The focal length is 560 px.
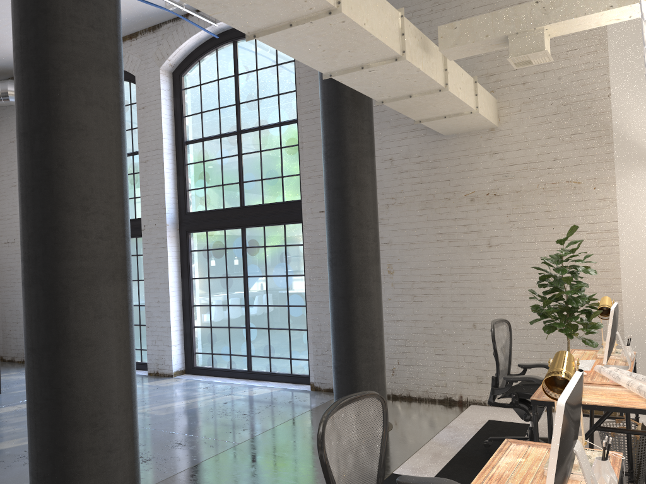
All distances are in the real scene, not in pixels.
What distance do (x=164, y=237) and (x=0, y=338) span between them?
4895mm

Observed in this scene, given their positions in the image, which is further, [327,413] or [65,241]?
[65,241]

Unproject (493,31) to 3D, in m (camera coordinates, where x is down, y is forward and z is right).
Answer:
(-1.46, 3.72, 1.13)

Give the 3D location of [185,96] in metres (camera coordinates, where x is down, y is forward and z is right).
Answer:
(-2.41, 8.76, -2.16)

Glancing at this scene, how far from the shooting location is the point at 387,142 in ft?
21.8

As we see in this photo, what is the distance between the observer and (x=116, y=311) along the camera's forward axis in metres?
2.80

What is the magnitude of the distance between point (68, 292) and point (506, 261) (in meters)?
4.56

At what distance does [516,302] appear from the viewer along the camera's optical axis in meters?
5.91

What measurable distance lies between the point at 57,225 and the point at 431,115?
3.71m

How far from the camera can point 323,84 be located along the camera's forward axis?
5471mm

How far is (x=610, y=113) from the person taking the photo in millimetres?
5433

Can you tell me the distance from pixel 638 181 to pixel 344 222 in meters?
2.83

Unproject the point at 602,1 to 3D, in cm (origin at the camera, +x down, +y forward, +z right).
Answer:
(-151, 338, 169)

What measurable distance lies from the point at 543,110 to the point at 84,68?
4.60 meters

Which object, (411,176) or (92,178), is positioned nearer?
(92,178)

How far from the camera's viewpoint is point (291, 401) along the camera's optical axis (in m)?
6.69

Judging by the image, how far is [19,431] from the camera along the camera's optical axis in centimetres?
597

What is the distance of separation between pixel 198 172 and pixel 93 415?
20.7 feet

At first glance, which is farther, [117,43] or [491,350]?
[491,350]

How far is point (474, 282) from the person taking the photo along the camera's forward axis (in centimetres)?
613

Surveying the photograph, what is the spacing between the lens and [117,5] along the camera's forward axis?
294 cm

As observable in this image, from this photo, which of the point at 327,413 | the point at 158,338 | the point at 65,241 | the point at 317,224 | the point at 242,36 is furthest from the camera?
the point at 158,338

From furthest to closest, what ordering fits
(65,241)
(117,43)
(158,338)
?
(158,338) → (117,43) → (65,241)
